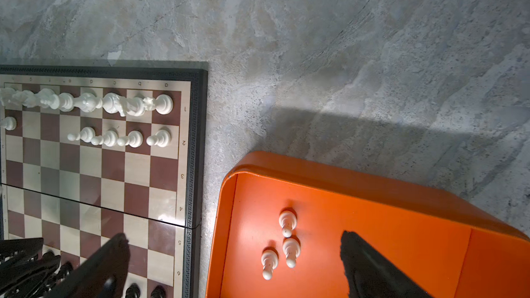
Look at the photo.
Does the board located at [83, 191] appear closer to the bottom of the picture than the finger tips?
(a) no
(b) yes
(a) no
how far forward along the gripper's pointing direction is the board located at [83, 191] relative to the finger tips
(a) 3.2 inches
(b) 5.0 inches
(b) 5.0 inches
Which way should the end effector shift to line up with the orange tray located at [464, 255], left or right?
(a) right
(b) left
(a) right
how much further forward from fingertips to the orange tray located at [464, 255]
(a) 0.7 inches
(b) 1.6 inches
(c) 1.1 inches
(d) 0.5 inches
(b) 1.6 inches
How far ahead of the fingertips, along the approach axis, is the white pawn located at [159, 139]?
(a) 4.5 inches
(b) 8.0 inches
(a) 4.5 inches
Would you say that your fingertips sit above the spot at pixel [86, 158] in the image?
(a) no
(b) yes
(a) no
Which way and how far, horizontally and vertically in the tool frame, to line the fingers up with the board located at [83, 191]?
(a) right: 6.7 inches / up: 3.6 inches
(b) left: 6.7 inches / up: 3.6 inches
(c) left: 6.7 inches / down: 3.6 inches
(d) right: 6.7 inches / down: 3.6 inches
(c) left: 6.7 inches / down: 3.6 inches
